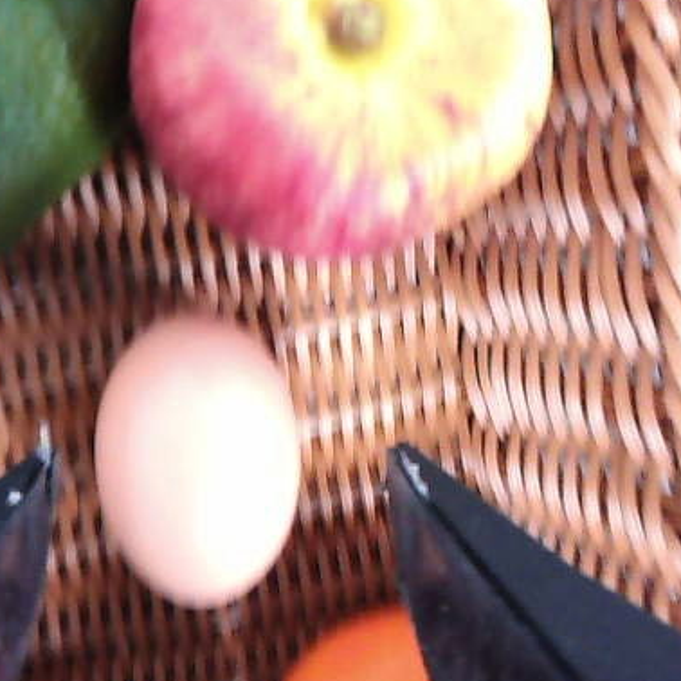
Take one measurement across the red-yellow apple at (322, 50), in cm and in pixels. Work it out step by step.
True span ≈ 6.1 cm
Endpoints: (132, 50), (550, 50)
Span in the image = 550 - 132 = 418 px
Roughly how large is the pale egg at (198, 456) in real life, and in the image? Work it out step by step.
True span ≈ 5.9 cm
Endpoints: (198, 317), (198, 606)
Span in the image = 606 - 317 = 289 px
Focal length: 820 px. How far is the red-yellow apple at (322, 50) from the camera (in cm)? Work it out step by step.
Distance from the camera = focal length · true span / span in the image = 820 · 6.1 / 418 = 12.0 cm
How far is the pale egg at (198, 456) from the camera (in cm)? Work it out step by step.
Distance from the camera = focal length · true span / span in the image = 820 · 5.9 / 289 = 16.7 cm
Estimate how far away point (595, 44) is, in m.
0.14
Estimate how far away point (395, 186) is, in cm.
11.9
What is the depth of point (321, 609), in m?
0.20
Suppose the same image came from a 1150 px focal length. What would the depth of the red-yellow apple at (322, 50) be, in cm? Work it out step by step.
Distance from the camera = focal length · true span / span in the image = 1150 · 6.1 / 418 = 16.8 cm
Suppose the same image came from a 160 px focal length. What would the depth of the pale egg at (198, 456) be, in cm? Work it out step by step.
Distance from the camera = focal length · true span / span in the image = 160 · 5.9 / 289 = 3.3 cm
